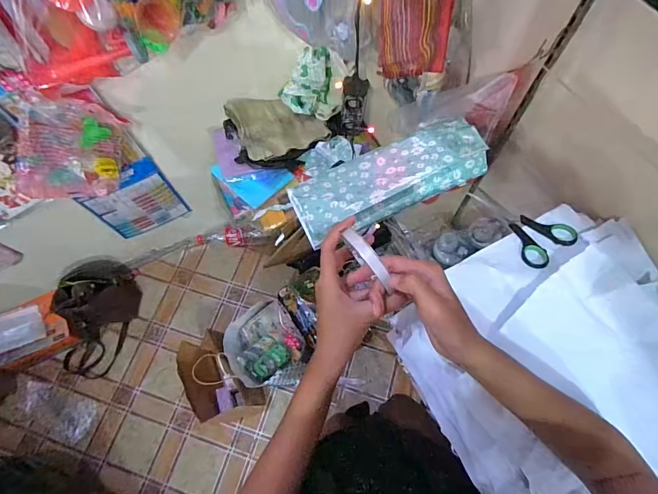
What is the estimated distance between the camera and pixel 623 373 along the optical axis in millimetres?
458

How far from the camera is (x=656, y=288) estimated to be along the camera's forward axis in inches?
17.96

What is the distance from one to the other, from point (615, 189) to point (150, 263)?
1.50 m

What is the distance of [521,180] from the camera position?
0.64 metres

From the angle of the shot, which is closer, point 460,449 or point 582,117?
point 460,449

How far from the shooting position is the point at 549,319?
46.8 centimetres

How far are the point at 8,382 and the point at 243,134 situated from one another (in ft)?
4.04

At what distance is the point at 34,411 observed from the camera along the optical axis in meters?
1.31

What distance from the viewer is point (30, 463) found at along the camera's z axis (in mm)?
1133

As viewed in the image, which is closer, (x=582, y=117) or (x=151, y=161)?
(x=582, y=117)

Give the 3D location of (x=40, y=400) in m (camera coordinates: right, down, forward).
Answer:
(-1.038, 0.549, 1.328)

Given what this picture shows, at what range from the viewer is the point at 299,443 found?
0.37 m

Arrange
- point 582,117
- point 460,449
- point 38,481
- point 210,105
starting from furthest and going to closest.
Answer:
point 38,481, point 210,105, point 582,117, point 460,449

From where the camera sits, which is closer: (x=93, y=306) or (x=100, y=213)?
(x=100, y=213)

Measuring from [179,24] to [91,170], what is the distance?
0.46 m

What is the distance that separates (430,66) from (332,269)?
32.8 centimetres

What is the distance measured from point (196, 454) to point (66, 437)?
44.4 cm

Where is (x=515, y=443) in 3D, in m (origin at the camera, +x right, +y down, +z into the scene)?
(0.208, 0.219, 0.413)

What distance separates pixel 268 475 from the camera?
0.38 meters

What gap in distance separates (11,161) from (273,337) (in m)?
0.78

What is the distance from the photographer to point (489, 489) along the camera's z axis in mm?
419

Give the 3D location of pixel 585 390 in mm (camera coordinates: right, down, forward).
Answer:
(321, 179, 462)

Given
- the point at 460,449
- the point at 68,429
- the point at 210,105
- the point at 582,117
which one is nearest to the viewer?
the point at 460,449
